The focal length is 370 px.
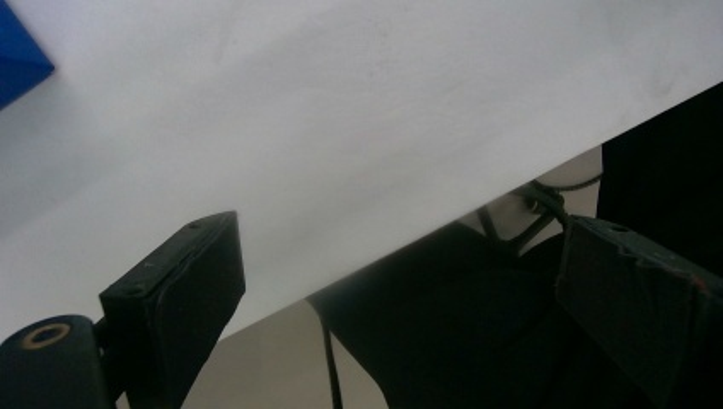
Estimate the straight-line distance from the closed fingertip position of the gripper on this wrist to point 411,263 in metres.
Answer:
0.17

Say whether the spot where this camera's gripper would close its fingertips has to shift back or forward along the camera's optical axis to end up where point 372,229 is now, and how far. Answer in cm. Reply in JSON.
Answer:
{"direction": "forward", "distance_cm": 6.3}

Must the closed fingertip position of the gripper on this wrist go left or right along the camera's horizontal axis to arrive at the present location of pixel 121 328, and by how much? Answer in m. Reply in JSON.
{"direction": "left", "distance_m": 0.049}

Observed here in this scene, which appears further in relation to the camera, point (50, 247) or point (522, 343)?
point (522, 343)

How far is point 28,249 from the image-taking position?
170 millimetres

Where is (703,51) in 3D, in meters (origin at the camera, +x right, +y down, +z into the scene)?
(0.153, -0.068, 0.164)

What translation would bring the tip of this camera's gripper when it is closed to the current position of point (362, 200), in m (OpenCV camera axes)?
(-0.010, -0.009, 0.059)

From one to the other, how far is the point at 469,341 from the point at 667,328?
22.4cm

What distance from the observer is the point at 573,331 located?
0.851ft

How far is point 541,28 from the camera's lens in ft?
0.52

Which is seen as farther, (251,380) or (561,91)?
(251,380)

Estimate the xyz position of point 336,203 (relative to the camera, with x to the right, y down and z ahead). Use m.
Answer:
(-0.011, 0.000, 0.172)

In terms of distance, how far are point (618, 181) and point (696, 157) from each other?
4.8 centimetres

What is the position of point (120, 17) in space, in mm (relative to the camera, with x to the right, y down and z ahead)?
(-97, -76, 149)

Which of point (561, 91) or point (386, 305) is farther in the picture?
point (386, 305)

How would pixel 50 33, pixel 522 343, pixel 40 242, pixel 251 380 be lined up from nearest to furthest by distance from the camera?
pixel 50 33 → pixel 40 242 → pixel 522 343 → pixel 251 380

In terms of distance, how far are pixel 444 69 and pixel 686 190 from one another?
0.23 meters

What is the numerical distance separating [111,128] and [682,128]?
354 mm

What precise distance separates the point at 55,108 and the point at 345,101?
12.3 centimetres

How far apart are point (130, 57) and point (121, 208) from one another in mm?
66

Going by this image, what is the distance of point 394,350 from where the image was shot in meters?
0.28

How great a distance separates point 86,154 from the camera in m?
0.16

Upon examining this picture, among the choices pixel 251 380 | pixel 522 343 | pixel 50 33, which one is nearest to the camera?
pixel 50 33

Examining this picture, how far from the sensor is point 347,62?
0.16 metres

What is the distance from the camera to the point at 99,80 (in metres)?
0.15

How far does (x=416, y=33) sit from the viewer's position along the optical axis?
156 millimetres

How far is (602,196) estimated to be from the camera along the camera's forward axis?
294mm
